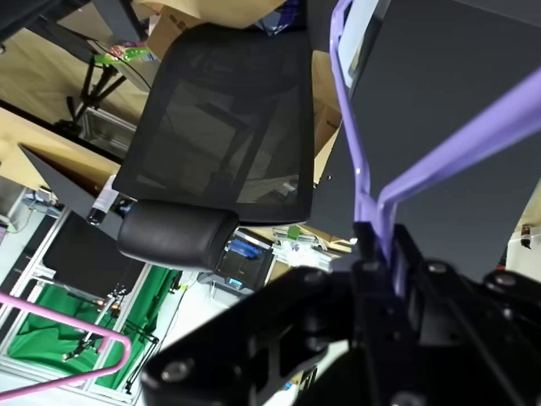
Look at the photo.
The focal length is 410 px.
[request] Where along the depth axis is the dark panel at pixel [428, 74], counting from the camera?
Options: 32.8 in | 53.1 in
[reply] 32.8 in
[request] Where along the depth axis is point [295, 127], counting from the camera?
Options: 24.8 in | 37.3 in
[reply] 37.3 in
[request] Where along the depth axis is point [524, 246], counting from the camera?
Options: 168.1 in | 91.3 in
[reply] 91.3 in
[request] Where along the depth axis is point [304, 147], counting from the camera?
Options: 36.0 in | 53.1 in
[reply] 36.0 in
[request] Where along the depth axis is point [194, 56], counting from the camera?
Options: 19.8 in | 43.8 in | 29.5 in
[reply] 43.8 in
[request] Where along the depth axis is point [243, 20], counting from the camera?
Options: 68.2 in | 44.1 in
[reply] 44.1 in
